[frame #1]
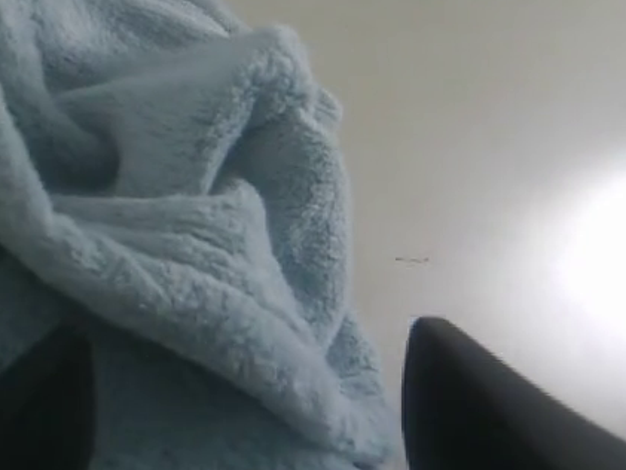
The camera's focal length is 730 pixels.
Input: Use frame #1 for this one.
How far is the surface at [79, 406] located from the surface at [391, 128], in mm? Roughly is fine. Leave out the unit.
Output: 273
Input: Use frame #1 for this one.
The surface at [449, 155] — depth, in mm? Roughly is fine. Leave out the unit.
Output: 376
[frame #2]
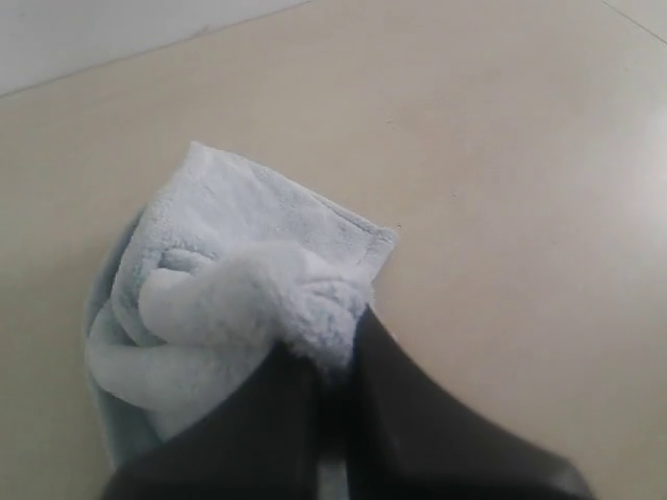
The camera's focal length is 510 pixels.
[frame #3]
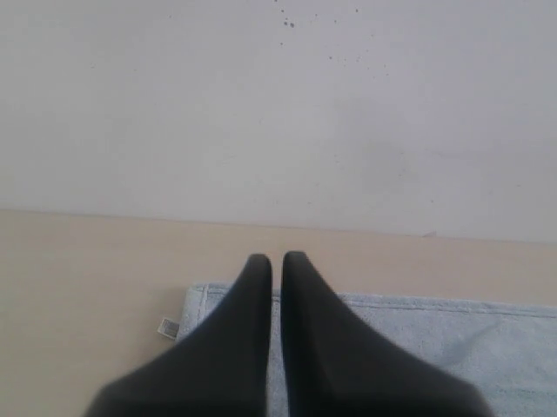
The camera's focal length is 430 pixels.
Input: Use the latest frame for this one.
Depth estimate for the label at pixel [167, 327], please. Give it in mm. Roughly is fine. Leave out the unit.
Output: 456
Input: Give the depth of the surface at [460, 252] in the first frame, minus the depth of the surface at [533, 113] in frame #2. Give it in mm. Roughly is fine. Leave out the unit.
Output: -272
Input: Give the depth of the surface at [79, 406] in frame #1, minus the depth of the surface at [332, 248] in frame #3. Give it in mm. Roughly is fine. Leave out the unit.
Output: -560
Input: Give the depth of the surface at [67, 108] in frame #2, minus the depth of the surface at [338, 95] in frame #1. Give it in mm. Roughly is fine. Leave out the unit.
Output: 207
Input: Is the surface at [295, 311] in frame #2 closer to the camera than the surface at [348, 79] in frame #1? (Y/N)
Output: Y
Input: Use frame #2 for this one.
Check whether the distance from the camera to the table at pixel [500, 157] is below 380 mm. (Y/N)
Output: N
